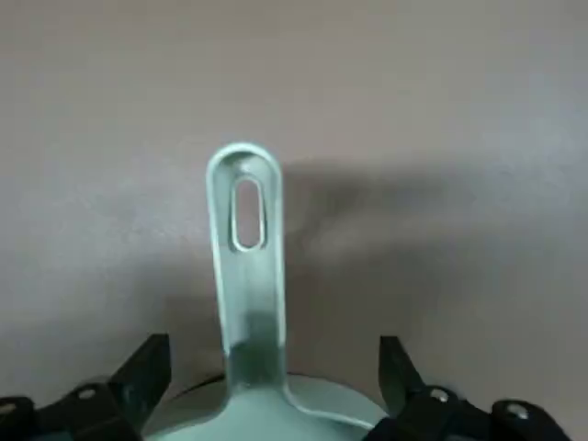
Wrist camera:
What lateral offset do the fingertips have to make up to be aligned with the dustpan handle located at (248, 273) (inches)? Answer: Close to 0.6 in left.
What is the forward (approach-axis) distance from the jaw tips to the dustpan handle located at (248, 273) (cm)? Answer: Approximately 1.7 cm.
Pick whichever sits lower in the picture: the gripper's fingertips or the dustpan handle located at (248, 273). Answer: In the picture, the gripper's fingertips appear lower than the dustpan handle located at (248, 273).
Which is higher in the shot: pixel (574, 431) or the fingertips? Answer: The fingertips are higher in the shot.
